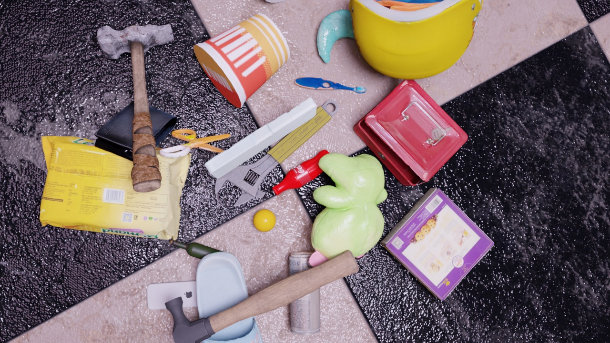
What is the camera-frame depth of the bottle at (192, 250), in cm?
76.6
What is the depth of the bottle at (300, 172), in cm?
78.1
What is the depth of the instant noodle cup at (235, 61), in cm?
74.6
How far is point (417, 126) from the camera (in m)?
0.734
